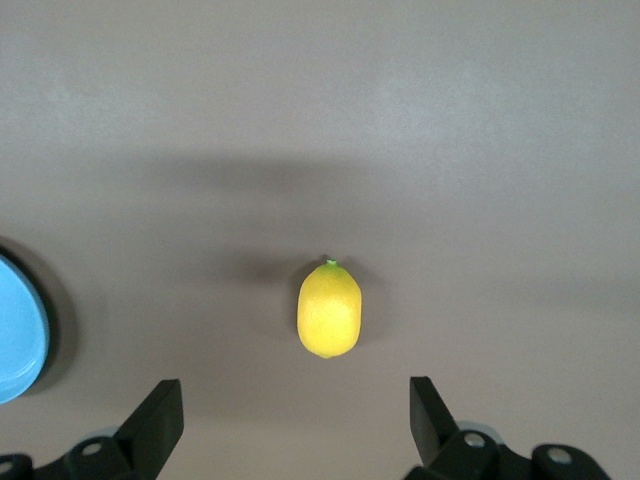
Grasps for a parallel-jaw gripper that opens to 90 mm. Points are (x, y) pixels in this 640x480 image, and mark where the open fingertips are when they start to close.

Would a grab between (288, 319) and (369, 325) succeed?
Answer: Yes

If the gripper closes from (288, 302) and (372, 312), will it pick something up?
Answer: Yes

